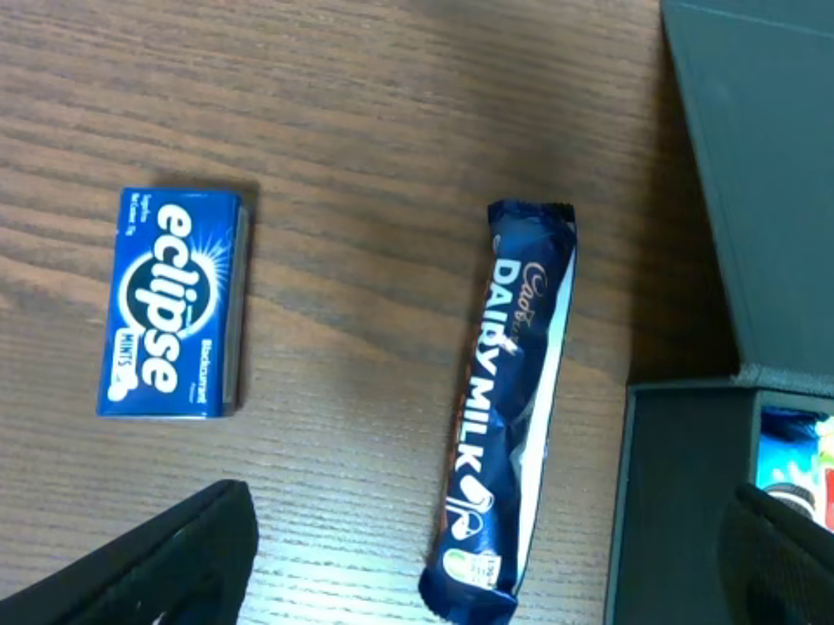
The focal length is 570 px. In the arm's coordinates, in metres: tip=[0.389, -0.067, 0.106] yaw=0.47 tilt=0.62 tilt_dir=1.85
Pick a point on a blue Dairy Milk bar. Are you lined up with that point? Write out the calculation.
Blue Dairy Milk bar: pixel (509, 408)
Going straight down, the gripper lands at: (437, 451)
Gap right in the picture ≈ 0.022 m
Gap up in the picture ≈ 0.016 m
Picture right, in the arm's axes = (cos(yaw), sin(yaw)) = (cos(0.47), sin(0.47)) = (0.892, 0.453)
Picture up, in the arm's axes = (-sin(yaw), cos(yaw)) = (-0.453, 0.892)
Move = gap right · picture right + gap up · picture up = 0.022 · (0.892, 0.453) + 0.016 · (-0.453, 0.892) = (0.012, 0.024) m
Target = tip + move = (0.389, -0.067) + (0.012, 0.024) = (0.401, -0.043) m
Distance to move = √(0.012² + 0.024²) = 0.027 m
Lined up (within 0.02 m)? 0.027 ≥ 0.02, so no
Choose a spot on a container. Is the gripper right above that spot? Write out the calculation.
Container: pixel (676, 504)
Going straight down, the gripper lands at: (437, 451)
Gap right in the picture ≈ 0.072 m
Gap up in the picture ≈ -0.013 m
Picture right, in the arm's axes = (cos(yaw), sin(yaw)) = (cos(0.47), sin(0.47)) = (0.892, 0.453)
Picture up, in the arm's axes = (-sin(yaw), cos(yaw)) = (-0.453, 0.892)
Move = gap right · picture right + gap up · picture up = 0.072 · (0.892, 0.453) + (-0.013) · (-0.453, 0.892) = (0.070, 0.021) m
Target = tip + move = (0.389, -0.067) + (0.070, 0.021) = (0.459, -0.046) m
Distance to move = √(0.070² + 0.021²) = 0.073 m
Lined up (within 0.02 m)? 0.073 ≥ 0.02, so no
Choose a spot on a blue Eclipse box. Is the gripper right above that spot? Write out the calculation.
Blue Eclipse box: pixel (178, 302)
Going straight down, the gripper lands at: (437, 451)
Gap right in the picture ≈ -0.087 m
Gap up in the picture ≈ 0.050 m
Picture right, in the arm's axes = (cos(yaw), sin(yaw)) = (cos(0.47), sin(0.47)) = (0.892, 0.453)
Picture up, in the arm's axes = (-sin(yaw), cos(yaw)) = (-0.453, 0.892)
Move = gap right · picture right + gap up · picture up = -0.087 · (0.892, 0.453) + 0.050 · (-0.453, 0.892) = (-0.100, 0.005) m
Target = tip + move = (0.389, -0.067) + (-0.100, 0.005) = (0.289, -0.062) m
Distance to move = √((-0.100)² + 0.005²) = 0.100 m
Lined up (within 0.02 m)? 0.100 ≥ 0.02, so no
